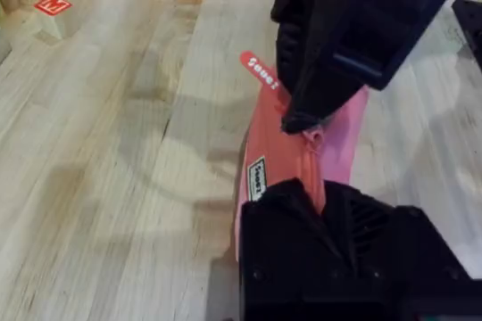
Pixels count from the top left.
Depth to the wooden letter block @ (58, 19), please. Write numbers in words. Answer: thirty-five centimetres
